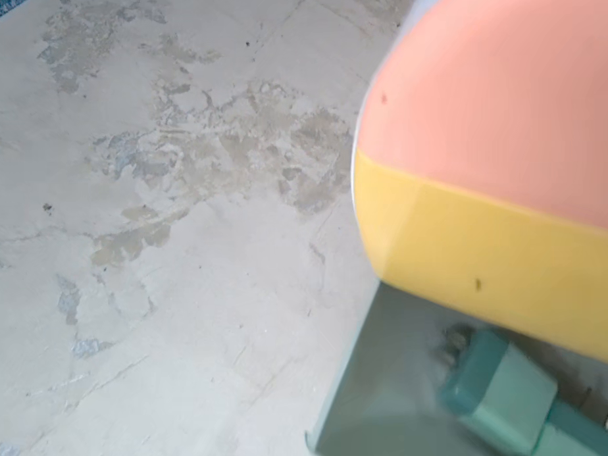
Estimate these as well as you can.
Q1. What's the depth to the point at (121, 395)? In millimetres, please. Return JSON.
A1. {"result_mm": 306}

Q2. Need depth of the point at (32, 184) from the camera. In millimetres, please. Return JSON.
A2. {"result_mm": 409}

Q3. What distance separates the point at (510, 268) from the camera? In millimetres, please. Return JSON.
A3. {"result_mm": 137}

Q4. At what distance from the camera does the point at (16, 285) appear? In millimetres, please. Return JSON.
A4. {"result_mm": 365}

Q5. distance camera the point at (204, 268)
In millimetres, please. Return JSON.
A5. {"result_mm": 337}

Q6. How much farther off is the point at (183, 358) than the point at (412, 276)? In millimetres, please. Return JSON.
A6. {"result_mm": 133}

